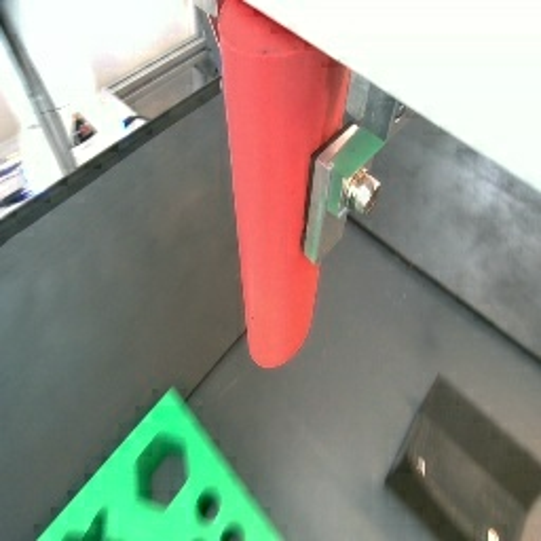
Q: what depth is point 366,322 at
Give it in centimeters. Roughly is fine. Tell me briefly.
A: 45cm from the camera.
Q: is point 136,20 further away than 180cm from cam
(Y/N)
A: N
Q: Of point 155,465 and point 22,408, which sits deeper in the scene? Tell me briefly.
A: Point 155,465, by depth.
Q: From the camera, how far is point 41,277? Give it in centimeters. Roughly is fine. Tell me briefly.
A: Roughly 31cm.
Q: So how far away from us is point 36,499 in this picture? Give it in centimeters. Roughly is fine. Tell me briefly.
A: About 31cm.
